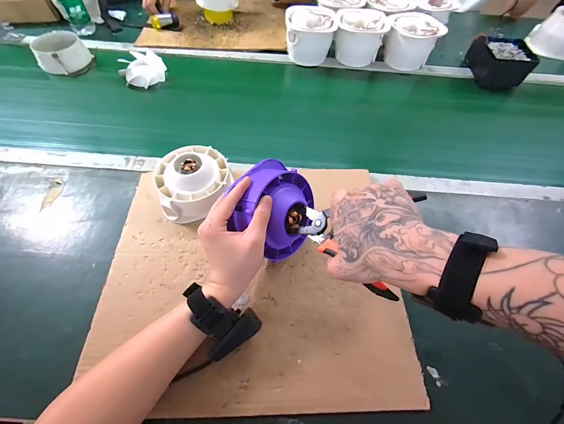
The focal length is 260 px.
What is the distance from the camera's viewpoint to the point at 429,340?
38.5cm

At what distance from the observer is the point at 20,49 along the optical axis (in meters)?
0.71

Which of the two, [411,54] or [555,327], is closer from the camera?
[555,327]

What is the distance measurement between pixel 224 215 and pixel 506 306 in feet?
0.90

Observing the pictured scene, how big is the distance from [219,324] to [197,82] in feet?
2.23

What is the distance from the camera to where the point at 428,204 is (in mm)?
511

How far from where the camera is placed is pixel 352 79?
2.709 ft

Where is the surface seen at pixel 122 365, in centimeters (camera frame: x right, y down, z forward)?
(-16.9, 16.2, 27.9)

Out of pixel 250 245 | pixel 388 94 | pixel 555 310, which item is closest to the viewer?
pixel 555 310

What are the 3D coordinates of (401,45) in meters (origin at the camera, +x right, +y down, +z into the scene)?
(0.319, -0.443, 0.702)

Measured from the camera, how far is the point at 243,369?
34.8 cm

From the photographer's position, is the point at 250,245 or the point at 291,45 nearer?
the point at 250,245

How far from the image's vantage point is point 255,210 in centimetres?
33.0

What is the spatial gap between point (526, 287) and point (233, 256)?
26.1cm

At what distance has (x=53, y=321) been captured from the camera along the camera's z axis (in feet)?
1.21

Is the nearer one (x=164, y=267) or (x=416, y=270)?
(x=416, y=270)

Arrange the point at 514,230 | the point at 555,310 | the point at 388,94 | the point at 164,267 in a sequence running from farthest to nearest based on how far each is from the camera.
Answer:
the point at 388,94, the point at 514,230, the point at 164,267, the point at 555,310

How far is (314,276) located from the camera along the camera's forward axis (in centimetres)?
42.0

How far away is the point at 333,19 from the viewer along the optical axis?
0.71 meters

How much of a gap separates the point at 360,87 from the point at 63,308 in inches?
35.35

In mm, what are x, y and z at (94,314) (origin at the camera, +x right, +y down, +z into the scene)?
(-268, 147, 377)

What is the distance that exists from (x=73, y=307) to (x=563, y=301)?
0.53 m

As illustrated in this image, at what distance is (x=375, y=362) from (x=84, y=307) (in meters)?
0.42
